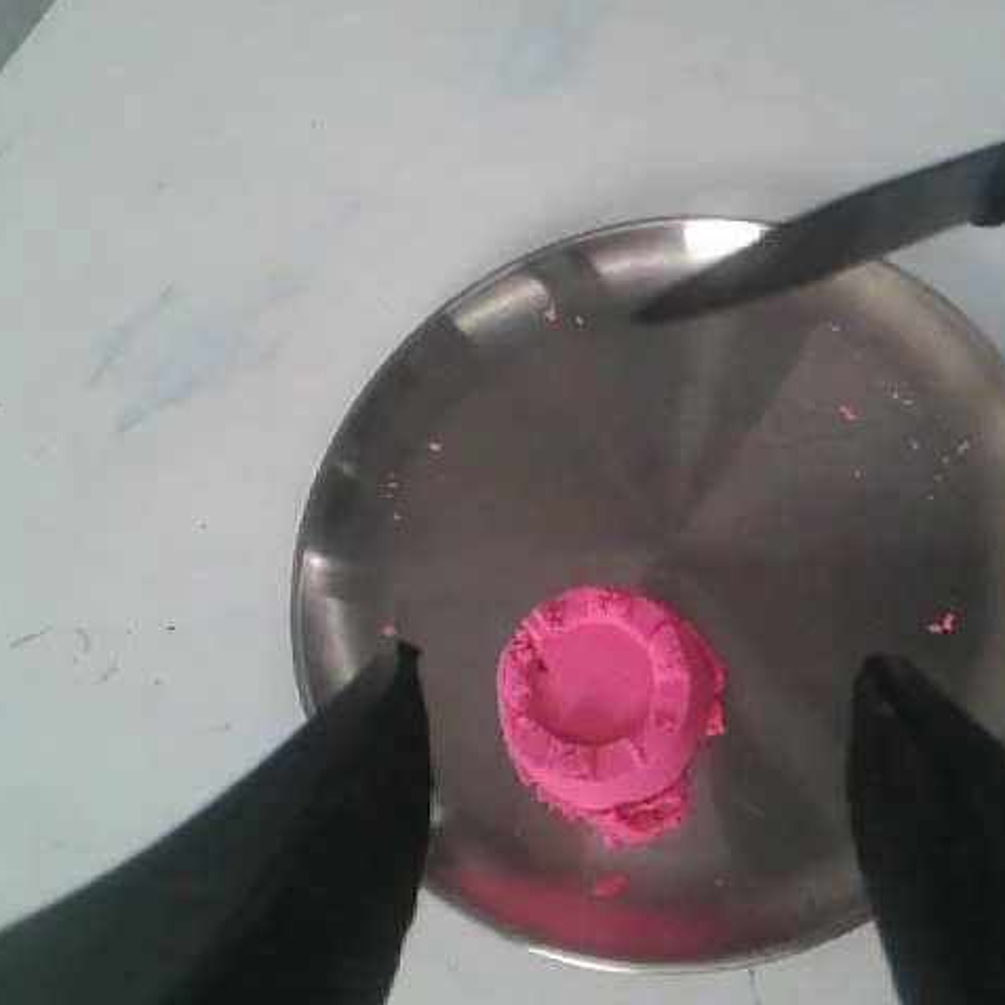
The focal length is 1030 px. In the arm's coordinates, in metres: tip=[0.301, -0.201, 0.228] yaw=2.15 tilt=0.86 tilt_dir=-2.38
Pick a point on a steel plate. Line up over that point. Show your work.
Steel plate: at (799, 521)
Going straight down, the gripper lands at: (777, 895)
Error right in the image ≈ 0.015 m
Error up in the image ≈ 0.118 m
Image right, in the arm's axes = (cos(yaw), sin(yaw)) = (cos(2.15), sin(2.15)) = (-0.547, 0.837)
Image up, in the arm's axes = (-sin(yaw), cos(yaw)) = (-0.837, -0.547)
Move = error right × image right + error up × image up = 0.015 × (-0.547, 0.837) + 0.118 × (-0.837, -0.547) = (-0.107, -0.052) m
Target = tip + move = (0.301, -0.201) + (-0.107, -0.052) = (0.194, -0.253) m
Length of the move = √((-0.107)² + (-0.052)²) = 0.119 m
Lined up before moving (within 0.02 m)? 0.119 ≥ 0.02, so no
